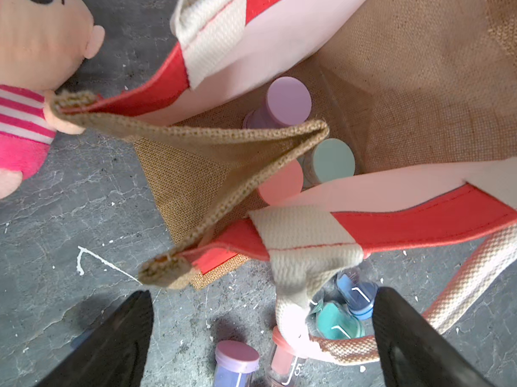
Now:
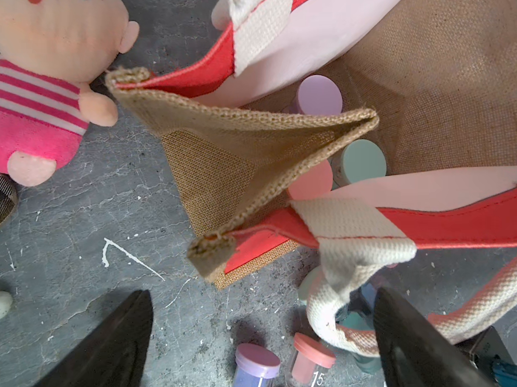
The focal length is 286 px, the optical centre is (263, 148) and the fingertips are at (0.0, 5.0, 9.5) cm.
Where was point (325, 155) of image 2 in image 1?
[281, 164]
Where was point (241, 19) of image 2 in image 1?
[188, 39]
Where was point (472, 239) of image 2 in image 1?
[418, 239]
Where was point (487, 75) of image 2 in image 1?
[445, 75]
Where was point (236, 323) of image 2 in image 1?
[215, 322]
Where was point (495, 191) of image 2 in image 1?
[445, 189]
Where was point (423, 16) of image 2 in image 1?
[386, 17]
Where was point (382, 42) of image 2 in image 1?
[350, 42]
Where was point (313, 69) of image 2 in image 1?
[282, 70]
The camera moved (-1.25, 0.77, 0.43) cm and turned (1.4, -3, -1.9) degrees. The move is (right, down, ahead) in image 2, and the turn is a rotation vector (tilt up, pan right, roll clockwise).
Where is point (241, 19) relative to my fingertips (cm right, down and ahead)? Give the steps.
Match in image 1: (188, 39)
Lens distortion: small
Without the rotation = (188, 39) rotated by (-1.4, 3, 1.9) degrees = (208, 46)
Parallax in x = 208 − 241 = -33 px
Pixels from centre = 208 − 263 = -55 px
Depth = (focal length × move right − pixels from centre × move ahead) ÷ parallax = (286 × (-1.25) − (-55) × 0.43) ÷ (-33) = (-357.5 − (-23.65)) ÷ (-33) = -333.85 ÷ (-33) = 10.1 cm
Right of the camera ≈ -0.8 cm
Down from the camera ≈ -4.3 cm
From the fingertips = (right, down, depth) − fingertips = (-0.8, -4.3, 10.1) − (0.0, 5.0, 9.5) = (-0.8, -9.3, 0.6) cm
Is that point where the fingertips would close? no
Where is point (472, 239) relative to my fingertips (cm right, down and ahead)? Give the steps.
Match in image 1: (418, 239)
Lens distortion: small
Without the rotation = (418, 239) rotated by (-1.4, 3, 1.9) degrees = (436, 255)
Parallax in x = 436 − 472 = -36 px
Pixels from centre = 436 − 263 = 173 px
Depth = (focal length × move right − pixels from centre × move ahead) ÷ parallax = (286 × (-1.25) − 173 × 0.43) ÷ (-36) = (-357.5 − 74.39) ÷ (-36) = -431.89 ÷ (-36) = 12.0 cm
Right of the camera ≈ 8.8 cm
Down from the camera ≈ 3.6 cm
From the fingertips = (right, down, depth) − fingertips = (8.8, 3.6, 12.0) − (0.0, 5.0, 9.5) = (8.8, -1.4, 2.5) cm
Is that point where the fingertips would close? no
